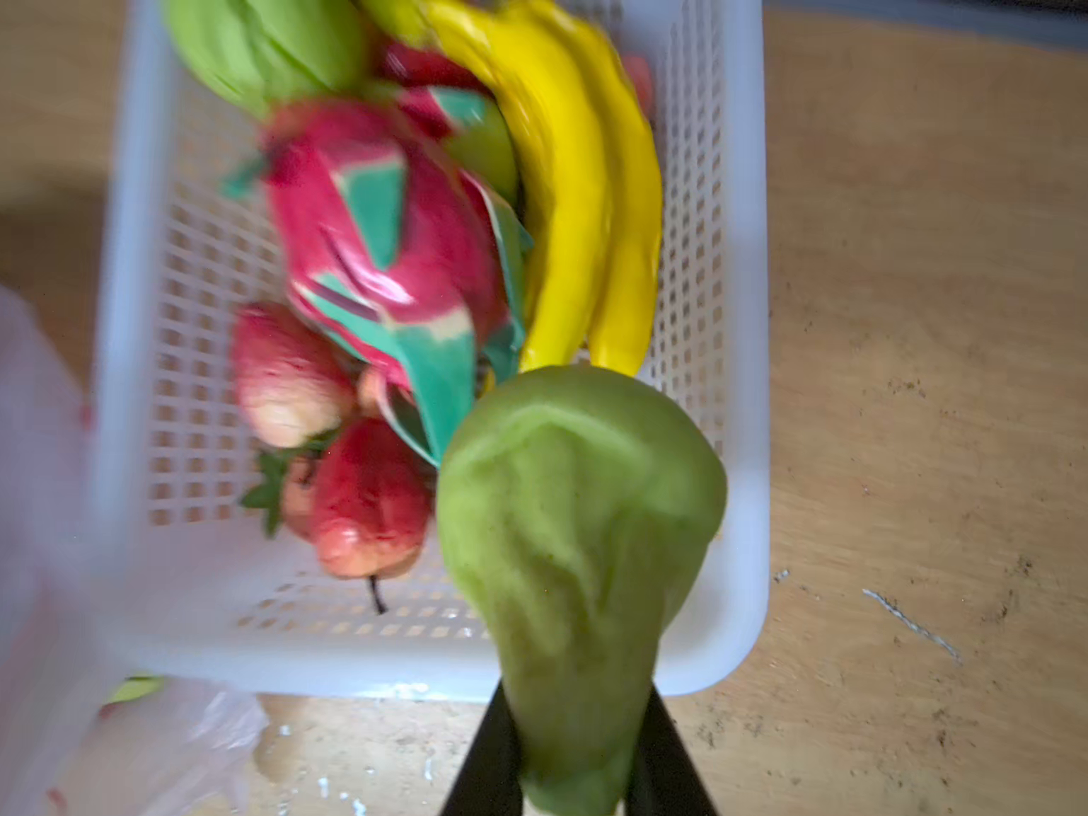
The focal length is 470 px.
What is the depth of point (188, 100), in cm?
21.8
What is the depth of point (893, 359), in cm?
28.3
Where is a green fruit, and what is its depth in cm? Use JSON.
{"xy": [269, 51], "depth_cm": 18.6}
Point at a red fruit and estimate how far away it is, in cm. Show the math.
Position in the image: (293, 384)
Endpoints: (252, 303), (314, 433)
Size in pixels = √((314 - 252)² + (433 - 303)²) = 144 px
Real size ≈ 6.6 cm
Distance from the camera = focal length × real size / size in pixels = 470 × 6.6 / 144 = 21.5 cm
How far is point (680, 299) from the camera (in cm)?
22.6
